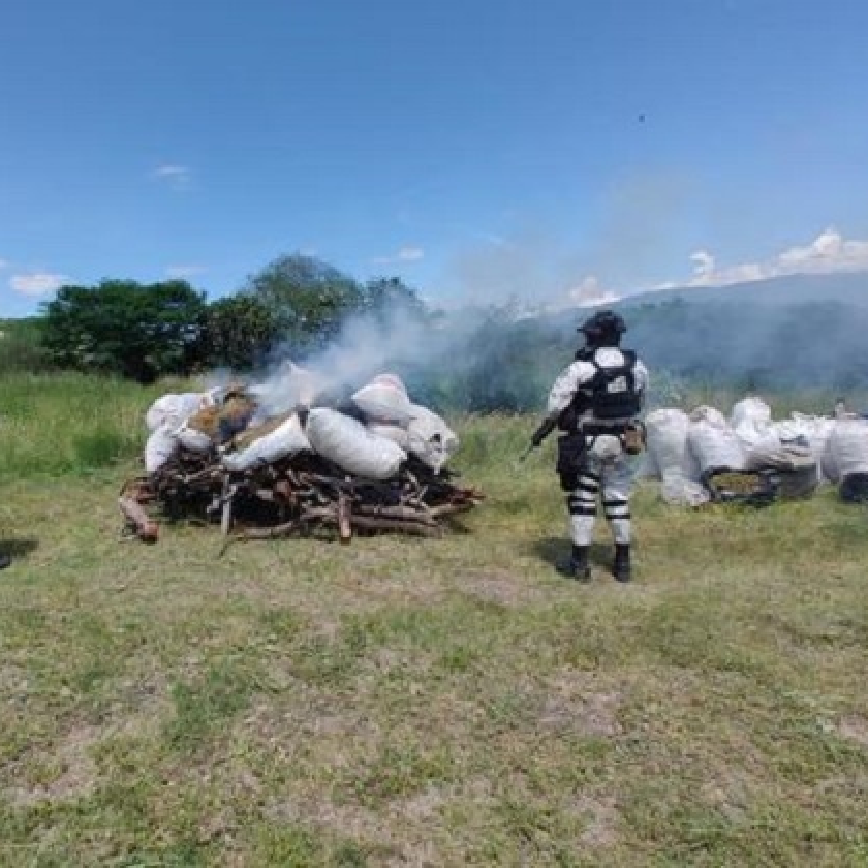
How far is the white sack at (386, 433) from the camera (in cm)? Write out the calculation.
Opposite edges: (366, 425), (405, 445)
Real span ~ 41.5 cm
Span in pixels = sqrt((405 - 366)**2 + (445 - 425)**2) = 44 px
Focal length ~ 720 px
Depth = focal length * real span / span in pixels = 720 * 41.5 / 44 = 679.1 cm
